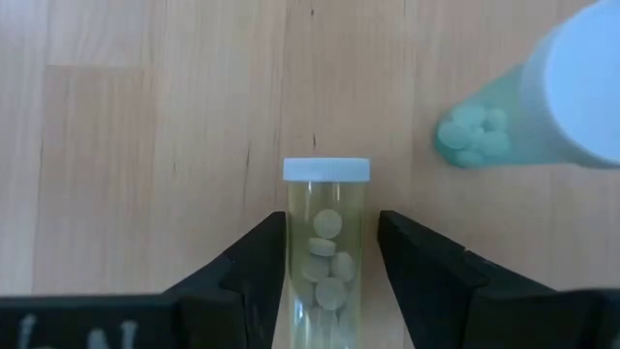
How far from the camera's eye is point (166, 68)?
0.114 m

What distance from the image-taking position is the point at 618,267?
0.323ft

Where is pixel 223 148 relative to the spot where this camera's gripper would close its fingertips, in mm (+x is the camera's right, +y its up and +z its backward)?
(-41, 28, -3)

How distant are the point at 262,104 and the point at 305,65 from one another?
2.0cm

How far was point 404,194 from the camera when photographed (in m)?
0.105

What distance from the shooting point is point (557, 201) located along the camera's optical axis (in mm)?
100

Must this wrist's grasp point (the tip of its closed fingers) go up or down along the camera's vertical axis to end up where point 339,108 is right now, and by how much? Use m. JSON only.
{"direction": "up", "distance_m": 0.041}

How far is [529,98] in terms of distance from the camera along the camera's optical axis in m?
0.051

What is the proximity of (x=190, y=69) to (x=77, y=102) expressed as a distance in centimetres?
4.6

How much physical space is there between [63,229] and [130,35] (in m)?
0.078

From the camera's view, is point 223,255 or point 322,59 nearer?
point 223,255

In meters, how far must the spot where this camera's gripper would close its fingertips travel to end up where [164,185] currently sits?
0.065

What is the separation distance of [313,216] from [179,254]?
2.07 inches

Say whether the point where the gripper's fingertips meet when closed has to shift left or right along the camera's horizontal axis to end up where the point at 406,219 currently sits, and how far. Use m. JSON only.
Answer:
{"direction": "right", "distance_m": 0.019}

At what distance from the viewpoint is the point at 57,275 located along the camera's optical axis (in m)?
0.118

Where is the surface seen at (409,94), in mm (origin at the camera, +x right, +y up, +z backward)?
(33, 27, -105)

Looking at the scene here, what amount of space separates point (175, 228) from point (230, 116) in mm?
45

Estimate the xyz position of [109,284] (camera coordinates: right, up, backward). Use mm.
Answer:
(-75, -41, -116)

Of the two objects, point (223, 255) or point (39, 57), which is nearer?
point (223, 255)

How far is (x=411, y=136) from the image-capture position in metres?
0.105

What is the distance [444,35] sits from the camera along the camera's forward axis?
104 millimetres

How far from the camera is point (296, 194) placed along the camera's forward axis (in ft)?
0.335

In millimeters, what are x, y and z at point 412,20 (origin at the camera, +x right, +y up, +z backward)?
(35, 52, -105)

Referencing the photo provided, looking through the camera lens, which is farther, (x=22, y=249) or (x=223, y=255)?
(x=22, y=249)

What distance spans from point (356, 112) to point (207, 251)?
0.072m
